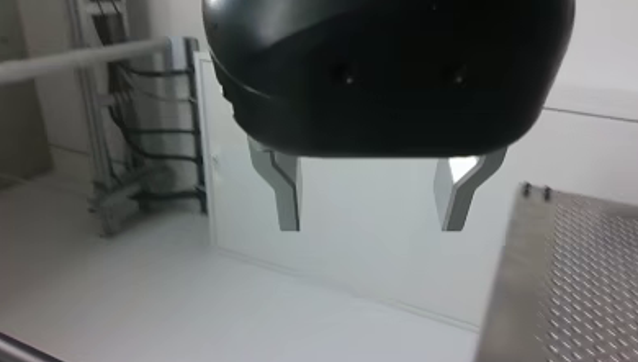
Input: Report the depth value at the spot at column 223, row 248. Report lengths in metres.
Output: 1.82
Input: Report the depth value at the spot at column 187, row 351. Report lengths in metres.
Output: 1.38
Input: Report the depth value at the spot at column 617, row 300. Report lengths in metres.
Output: 0.52
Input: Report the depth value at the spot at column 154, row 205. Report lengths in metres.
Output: 2.12
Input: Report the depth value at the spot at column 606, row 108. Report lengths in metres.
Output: 1.14
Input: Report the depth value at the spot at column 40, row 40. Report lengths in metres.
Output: 2.22
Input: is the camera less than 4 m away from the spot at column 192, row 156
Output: Yep
